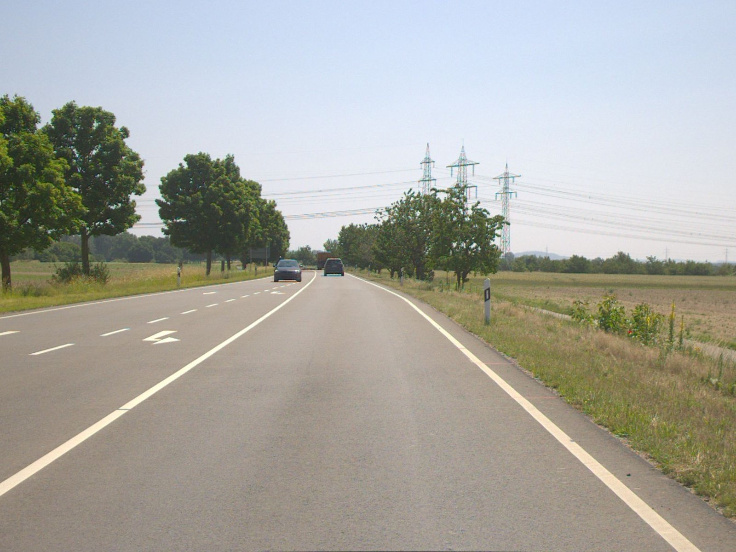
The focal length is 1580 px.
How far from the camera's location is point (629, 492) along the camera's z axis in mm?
10110

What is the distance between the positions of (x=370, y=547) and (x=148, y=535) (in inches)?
48.9

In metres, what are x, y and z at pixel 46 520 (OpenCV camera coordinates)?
(-1.86, 1.41, 9.14)

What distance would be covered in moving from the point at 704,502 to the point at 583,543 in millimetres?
1733

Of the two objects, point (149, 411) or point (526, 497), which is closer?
point (526, 497)

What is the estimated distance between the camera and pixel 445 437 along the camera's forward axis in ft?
43.1

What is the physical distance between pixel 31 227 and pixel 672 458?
4766 cm

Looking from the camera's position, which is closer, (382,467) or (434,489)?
(434,489)

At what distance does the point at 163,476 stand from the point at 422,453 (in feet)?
7.18

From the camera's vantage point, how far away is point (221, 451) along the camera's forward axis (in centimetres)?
1220

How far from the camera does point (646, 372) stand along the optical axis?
20.1m

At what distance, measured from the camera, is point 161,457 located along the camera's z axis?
11815mm

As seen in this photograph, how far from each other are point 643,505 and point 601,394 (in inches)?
254

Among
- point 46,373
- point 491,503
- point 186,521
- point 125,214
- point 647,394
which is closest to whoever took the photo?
point 186,521

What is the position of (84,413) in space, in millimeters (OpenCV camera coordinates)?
(-2703, 1307, 15088)

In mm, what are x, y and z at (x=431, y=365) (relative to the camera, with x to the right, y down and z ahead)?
(859, 1212, 21440)

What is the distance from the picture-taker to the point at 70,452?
476 inches

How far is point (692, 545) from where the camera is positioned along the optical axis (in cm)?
832

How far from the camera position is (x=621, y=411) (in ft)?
47.7

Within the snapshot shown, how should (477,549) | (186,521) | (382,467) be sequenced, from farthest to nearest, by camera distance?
(382,467), (186,521), (477,549)

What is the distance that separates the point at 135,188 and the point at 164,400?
5545 centimetres

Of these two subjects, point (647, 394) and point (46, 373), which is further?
point (46, 373)

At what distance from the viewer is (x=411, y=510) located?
9.42 m
